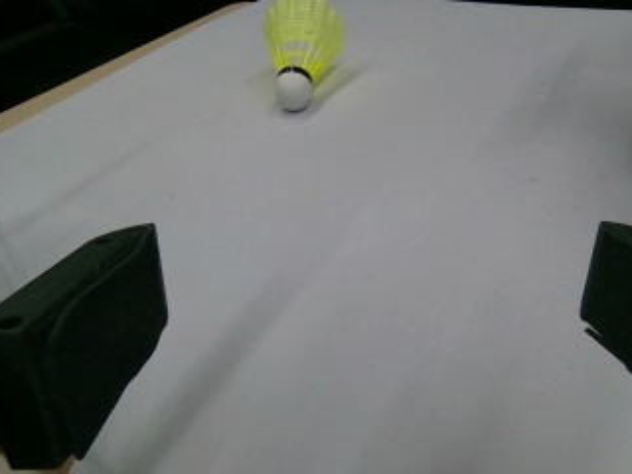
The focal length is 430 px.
Which is closest to the camera between the point at [176, 186] and the point at [251, 259]?
A. the point at [176, 186] B. the point at [251, 259]
B
Which is closest to the camera between the point at [350, 141] and the point at [557, 204]?
A. the point at [557, 204] B. the point at [350, 141]
A
Which is closest to the camera between the point at [237, 184] and the point at [492, 196]?
A. the point at [237, 184] B. the point at [492, 196]
B
How far do you reckon the point at [237, 184] is from the point at [350, 141]?
A. 12.9 centimetres B. 7.8 centimetres
B
Checking: how far is the point at [607, 95] from my camera right now?
A. 11.6 centimetres B. 18.1 centimetres C. 43.9 centimetres D. 28.2 centimetres
D
Estimate, in the real 3D scene, the distance from the point at [176, 186] to the point at [251, 259].
A. 12.1 centimetres B. 8.6 centimetres
B
